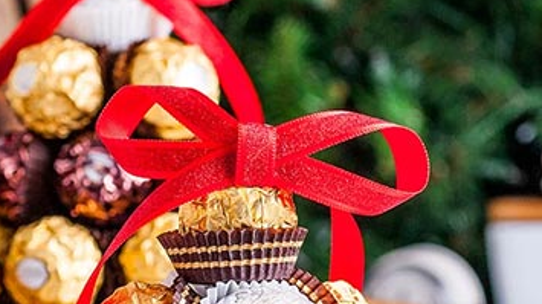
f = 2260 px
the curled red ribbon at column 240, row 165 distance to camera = 55.3 centimeters
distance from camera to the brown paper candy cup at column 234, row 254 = 55.2 centimeters
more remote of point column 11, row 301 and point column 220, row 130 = point column 11, row 301
